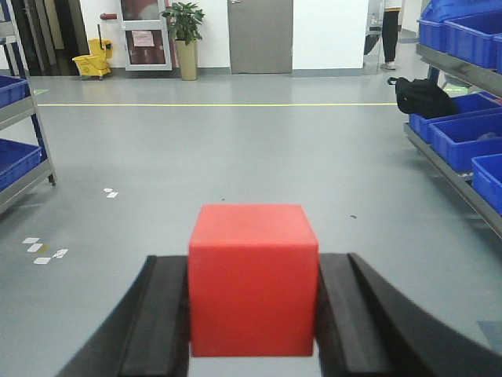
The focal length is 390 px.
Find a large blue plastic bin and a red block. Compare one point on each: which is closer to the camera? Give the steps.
Large blue plastic bin: pixel (478, 104), depth ≈ 236.7 cm
Red block: pixel (253, 258), depth ≈ 9.7 cm
Comparison: 9.7 < 236.7
Answer: red block
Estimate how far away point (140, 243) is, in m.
1.809
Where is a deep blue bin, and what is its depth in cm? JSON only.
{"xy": [20, 157], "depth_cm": 220.0}
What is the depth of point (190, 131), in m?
3.227
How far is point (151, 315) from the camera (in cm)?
8.8
